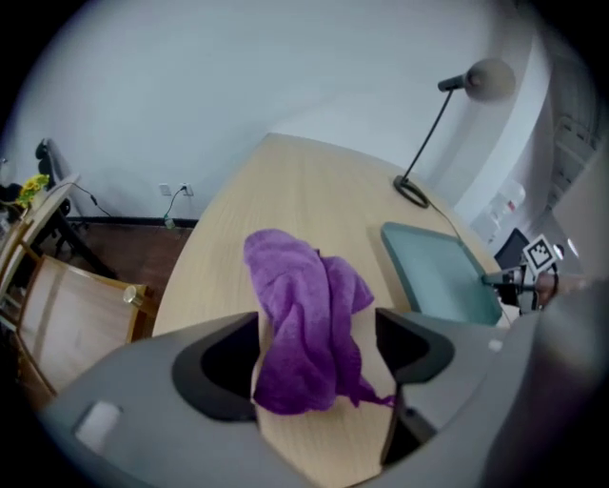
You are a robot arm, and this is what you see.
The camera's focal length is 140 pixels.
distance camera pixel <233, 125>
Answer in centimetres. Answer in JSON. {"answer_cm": 50}
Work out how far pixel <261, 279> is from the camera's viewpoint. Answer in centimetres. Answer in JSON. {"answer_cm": 11}
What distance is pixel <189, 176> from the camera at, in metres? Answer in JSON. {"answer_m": 0.66}
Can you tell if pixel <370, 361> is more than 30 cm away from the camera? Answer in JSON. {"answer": false}
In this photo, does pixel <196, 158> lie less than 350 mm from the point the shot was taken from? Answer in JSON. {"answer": false}
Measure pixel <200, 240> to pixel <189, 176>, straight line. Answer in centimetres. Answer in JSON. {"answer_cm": 85}
